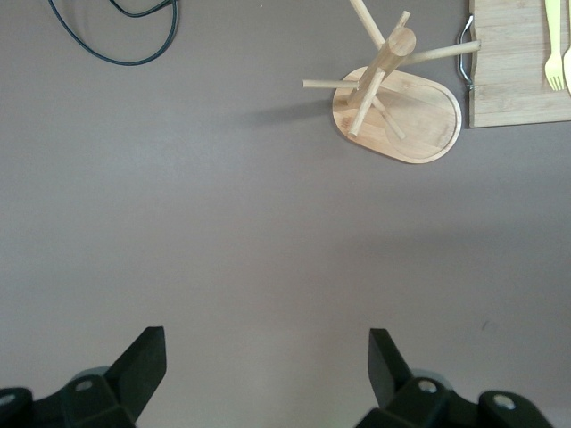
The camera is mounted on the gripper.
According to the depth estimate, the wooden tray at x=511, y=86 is 0.56 m from the camera.
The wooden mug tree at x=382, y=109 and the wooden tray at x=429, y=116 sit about 0.16 m from each other.
